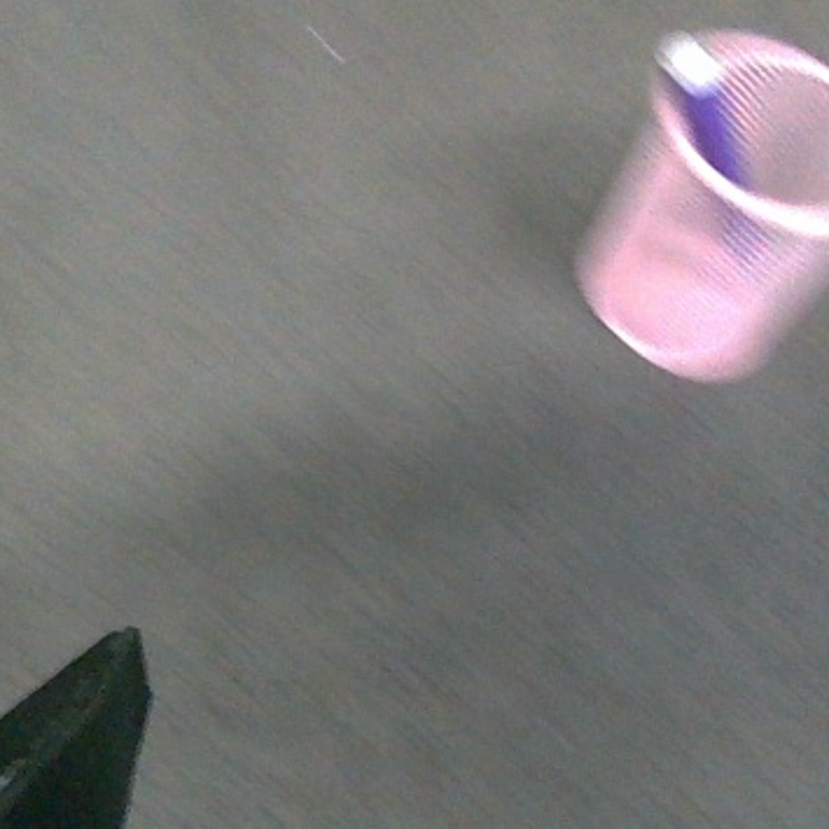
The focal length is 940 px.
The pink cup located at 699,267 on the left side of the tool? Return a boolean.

False

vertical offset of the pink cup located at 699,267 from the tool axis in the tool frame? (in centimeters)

Down 3.7 cm.

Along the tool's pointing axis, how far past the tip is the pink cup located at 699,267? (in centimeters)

About 26.1 cm.

